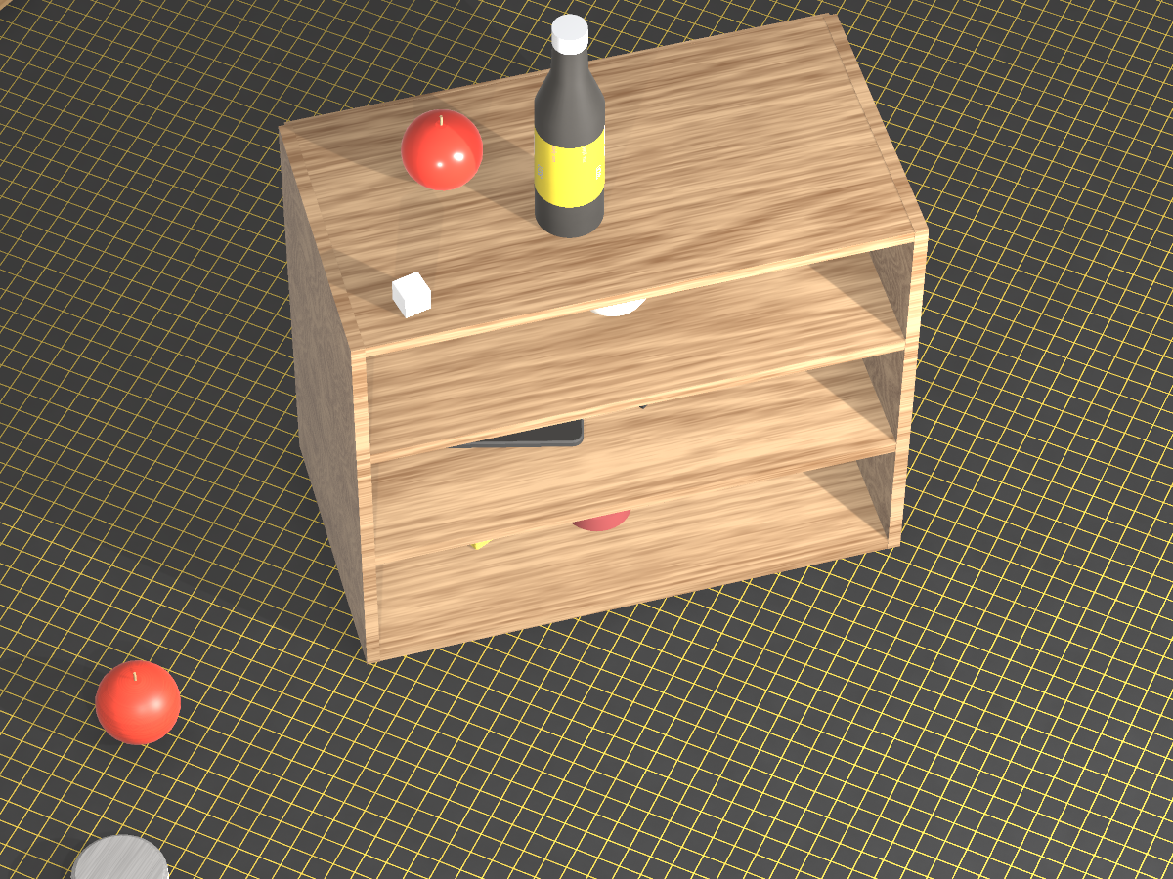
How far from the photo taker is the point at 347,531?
4376 mm

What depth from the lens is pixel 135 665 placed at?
435.6cm

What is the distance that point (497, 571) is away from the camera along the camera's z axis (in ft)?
14.74

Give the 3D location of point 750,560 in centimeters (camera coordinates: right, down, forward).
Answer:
(15.2, 11.2, 450.2)

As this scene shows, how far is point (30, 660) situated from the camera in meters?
4.44

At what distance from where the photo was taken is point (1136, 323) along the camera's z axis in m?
4.70

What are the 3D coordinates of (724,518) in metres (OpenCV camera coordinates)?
(0.129, 0.073, 4.533)

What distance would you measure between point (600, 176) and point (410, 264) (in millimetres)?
180

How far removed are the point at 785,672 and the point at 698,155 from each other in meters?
0.51

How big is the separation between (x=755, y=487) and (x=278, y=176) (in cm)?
61.3

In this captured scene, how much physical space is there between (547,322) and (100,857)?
614mm

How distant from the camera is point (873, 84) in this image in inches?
192.66

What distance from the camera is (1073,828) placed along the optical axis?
14.214ft

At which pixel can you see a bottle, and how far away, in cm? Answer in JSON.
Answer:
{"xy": [569, 137], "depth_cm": 406.9}

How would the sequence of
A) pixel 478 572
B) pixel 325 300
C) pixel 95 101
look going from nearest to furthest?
pixel 325 300 → pixel 478 572 → pixel 95 101

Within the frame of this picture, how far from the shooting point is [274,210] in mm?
4785

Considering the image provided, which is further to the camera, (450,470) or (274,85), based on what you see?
(274,85)

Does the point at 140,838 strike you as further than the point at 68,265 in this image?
No
